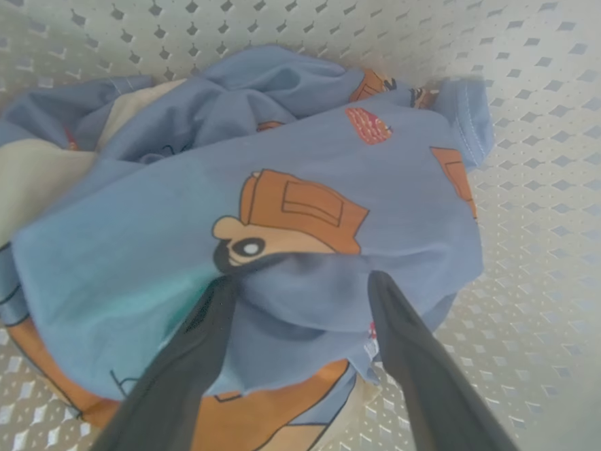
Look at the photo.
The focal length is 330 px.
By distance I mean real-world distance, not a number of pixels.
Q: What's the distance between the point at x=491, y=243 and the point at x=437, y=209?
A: about 86mm
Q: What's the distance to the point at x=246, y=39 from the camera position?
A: about 132mm
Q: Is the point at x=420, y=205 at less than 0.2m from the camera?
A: yep
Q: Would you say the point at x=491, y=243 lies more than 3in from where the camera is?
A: yep
